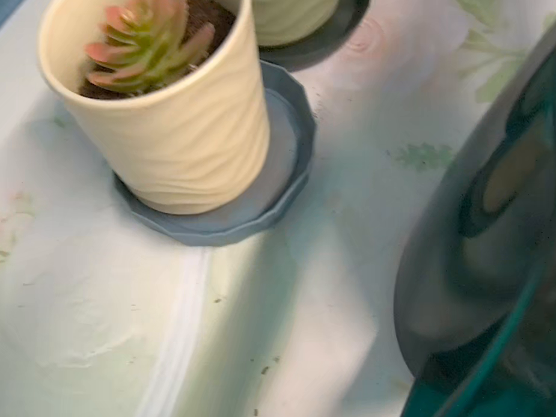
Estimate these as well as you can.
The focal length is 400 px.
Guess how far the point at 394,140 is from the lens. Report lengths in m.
The depth is 0.278 m.
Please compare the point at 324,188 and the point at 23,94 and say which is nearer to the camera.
The closer one is the point at 324,188.
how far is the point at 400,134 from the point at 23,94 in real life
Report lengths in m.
I get 0.296 m.
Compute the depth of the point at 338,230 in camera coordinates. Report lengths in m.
I'd say 0.252 m.
